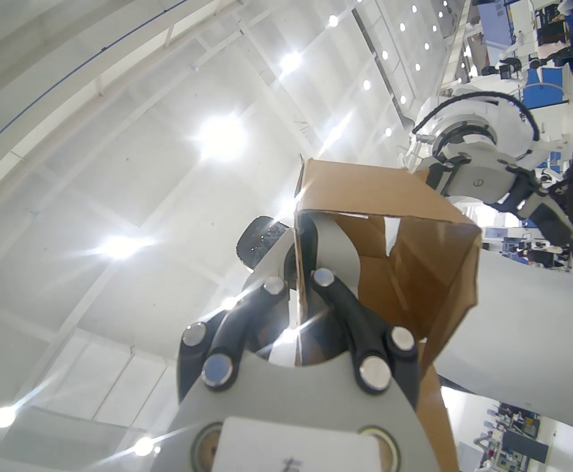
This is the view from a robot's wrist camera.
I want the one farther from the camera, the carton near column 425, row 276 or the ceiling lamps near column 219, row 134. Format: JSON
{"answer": "ceiling lamps"}

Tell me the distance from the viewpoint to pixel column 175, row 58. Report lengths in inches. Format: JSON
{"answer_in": 141.3}

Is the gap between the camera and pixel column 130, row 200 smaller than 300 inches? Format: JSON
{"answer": true}

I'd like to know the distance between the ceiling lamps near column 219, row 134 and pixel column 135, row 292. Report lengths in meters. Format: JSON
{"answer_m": 3.165}

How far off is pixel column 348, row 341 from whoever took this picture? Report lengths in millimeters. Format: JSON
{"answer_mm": 70}

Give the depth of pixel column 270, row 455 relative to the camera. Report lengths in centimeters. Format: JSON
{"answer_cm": 4.2}

